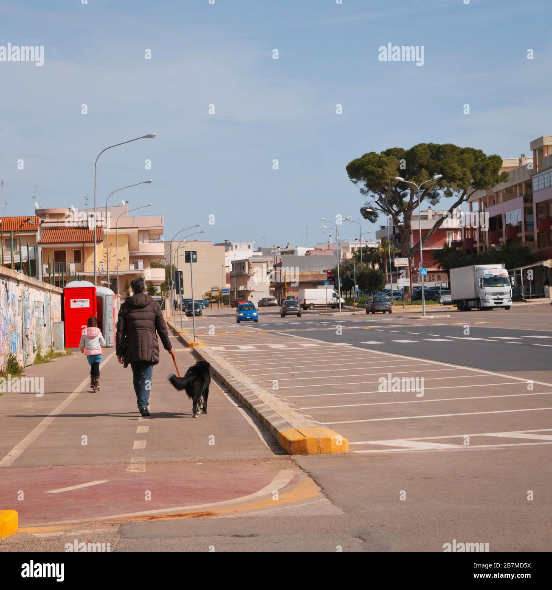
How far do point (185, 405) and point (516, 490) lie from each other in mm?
7441

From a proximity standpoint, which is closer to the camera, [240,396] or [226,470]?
[226,470]

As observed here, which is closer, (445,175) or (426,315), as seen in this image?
(426,315)

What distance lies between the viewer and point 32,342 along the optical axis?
2366 centimetres

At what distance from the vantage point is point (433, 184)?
73938 millimetres

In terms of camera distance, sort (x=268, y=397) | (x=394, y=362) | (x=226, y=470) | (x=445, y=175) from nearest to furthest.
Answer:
1. (x=226, y=470)
2. (x=268, y=397)
3. (x=394, y=362)
4. (x=445, y=175)

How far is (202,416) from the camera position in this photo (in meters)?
11.6

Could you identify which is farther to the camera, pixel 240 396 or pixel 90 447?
pixel 240 396

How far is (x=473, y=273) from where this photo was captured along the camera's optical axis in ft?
190

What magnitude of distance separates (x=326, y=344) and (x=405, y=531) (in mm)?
23060

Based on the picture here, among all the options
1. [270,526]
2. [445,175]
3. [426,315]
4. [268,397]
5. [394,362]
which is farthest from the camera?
[445,175]

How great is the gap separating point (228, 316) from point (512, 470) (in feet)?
240

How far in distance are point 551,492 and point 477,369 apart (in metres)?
10.7

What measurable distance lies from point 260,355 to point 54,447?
14.9 m

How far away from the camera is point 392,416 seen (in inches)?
439

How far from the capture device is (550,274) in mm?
75000

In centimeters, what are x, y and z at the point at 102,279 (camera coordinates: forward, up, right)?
(7650, 150, -1681)

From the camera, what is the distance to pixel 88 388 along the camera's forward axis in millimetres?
16172

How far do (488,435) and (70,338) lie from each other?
982 inches

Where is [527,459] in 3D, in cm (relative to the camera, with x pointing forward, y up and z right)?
(775, -161, 246)

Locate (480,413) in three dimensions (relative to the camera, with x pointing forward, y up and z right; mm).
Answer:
(11023, -1651, 2861)

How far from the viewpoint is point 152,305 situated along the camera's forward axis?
11680 mm

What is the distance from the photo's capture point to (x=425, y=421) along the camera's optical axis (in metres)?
10.6
